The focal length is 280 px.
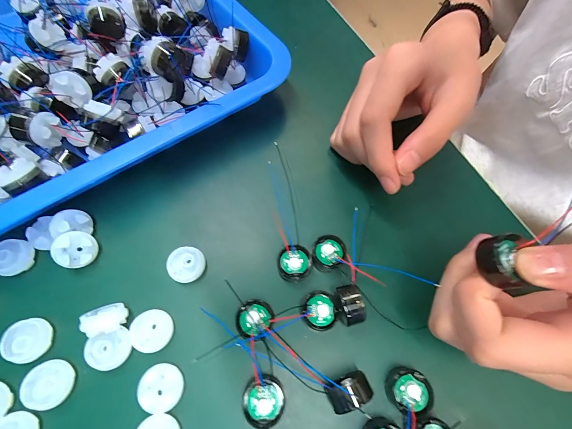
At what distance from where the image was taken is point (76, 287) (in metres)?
0.17

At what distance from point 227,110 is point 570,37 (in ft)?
0.79

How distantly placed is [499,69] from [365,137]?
8.26 inches

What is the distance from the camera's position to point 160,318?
0.15 metres

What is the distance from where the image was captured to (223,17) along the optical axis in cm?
23.0

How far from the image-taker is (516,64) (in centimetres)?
23.2

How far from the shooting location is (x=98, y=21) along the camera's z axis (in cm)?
19.1

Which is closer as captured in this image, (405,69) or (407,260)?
(405,69)

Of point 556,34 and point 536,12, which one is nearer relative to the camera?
point 556,34

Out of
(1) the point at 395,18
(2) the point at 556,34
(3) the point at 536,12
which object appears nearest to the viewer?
(2) the point at 556,34

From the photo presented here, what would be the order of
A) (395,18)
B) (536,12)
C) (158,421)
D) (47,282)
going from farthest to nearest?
(395,18), (536,12), (47,282), (158,421)

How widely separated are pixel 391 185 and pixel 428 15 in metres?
1.95

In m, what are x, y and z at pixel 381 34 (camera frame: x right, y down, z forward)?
(0.514, -0.973, 1.491)

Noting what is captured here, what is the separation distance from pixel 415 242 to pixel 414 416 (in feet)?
0.30

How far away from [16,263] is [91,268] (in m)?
0.04

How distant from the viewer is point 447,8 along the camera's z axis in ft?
0.85

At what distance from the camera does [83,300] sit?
0.16 m

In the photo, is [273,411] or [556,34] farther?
[556,34]

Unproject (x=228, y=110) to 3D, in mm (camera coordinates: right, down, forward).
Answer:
(-38, -68, 181)

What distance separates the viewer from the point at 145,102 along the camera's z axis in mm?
196

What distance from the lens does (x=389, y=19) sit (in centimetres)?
154.2

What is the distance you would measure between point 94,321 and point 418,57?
222mm

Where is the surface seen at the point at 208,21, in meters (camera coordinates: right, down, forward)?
(-0.064, -0.160, 0.228)
